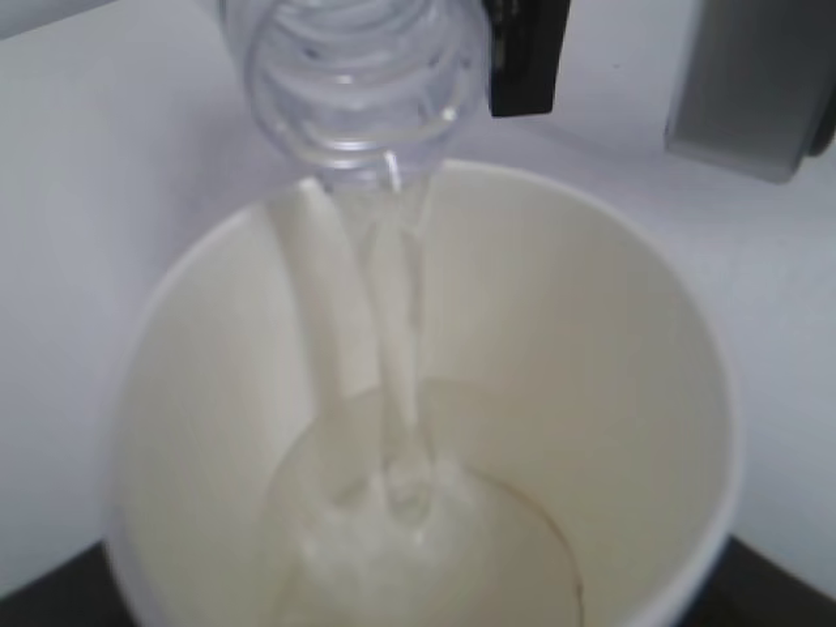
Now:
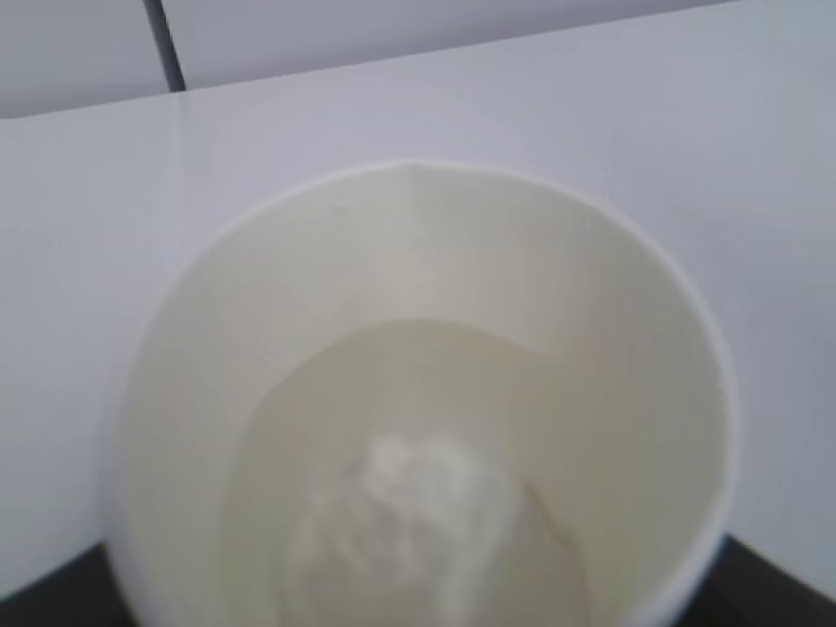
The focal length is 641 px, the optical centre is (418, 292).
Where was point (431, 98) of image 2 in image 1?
[10, 85]
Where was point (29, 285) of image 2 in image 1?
out of view
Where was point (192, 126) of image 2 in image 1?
out of view
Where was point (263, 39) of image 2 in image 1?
out of view
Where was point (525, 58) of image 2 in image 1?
[102, 28]
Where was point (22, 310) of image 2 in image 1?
out of view
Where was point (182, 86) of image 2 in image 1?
out of view
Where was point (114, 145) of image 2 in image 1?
out of view
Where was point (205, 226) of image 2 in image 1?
out of view
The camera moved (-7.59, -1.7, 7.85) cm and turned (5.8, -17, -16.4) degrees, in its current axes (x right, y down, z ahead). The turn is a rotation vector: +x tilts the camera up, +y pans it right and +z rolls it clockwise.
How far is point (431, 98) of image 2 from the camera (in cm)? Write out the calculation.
Match in image 1: (10, 85)
Lens distortion: small
Corrected for the turn = (10, 85) rotated by (-5.8, 17, 16.4) degrees = (299, 107)
Shift in x = 299 - 431 = -132 px
Pixels from centre = 299 - 418 = -119 px
Depth = (focal length * move right - pixels from centre * move ahead) / shift = (641 * (-7.59) - (-119) * 7.85) / (-132) = (-4865.19 - (-934.15)) / (-132) = -3931.04 / (-132) = 29.8 cm
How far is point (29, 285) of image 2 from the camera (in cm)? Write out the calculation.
Match in image 1: out of view, so can't triangulate
Estimated depth ~ 21.3 cm
